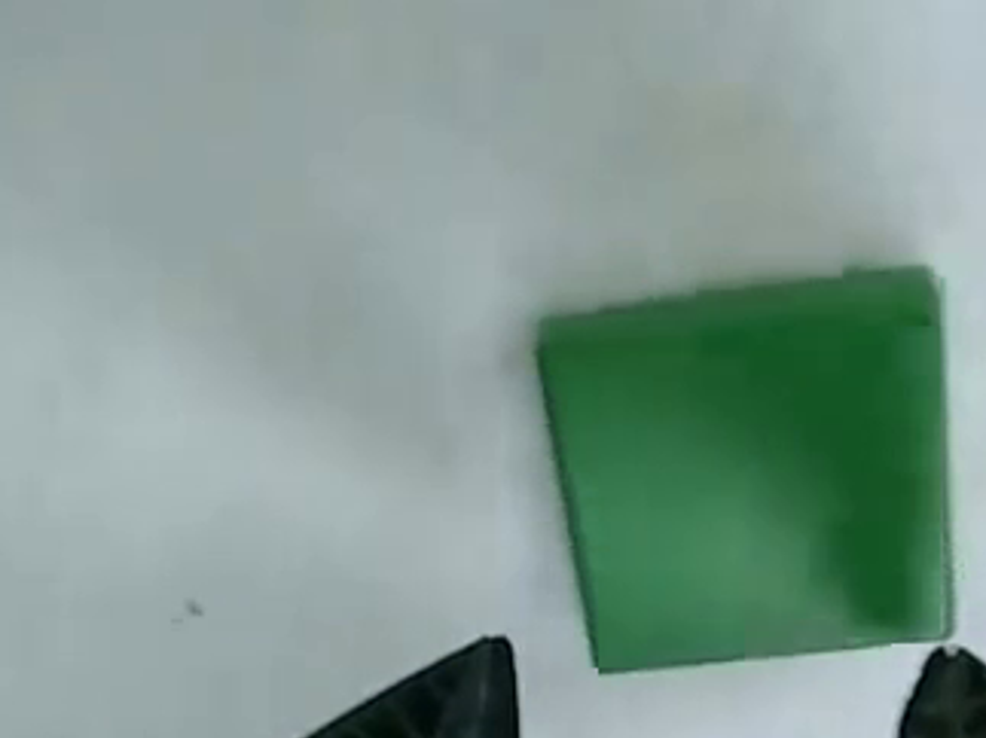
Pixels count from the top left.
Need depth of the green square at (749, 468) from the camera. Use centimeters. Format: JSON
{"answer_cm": 13.7}

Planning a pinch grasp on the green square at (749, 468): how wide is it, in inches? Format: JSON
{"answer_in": 1.5}

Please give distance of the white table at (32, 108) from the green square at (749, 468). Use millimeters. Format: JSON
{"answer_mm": 76}

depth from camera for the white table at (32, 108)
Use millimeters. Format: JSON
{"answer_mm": 129}

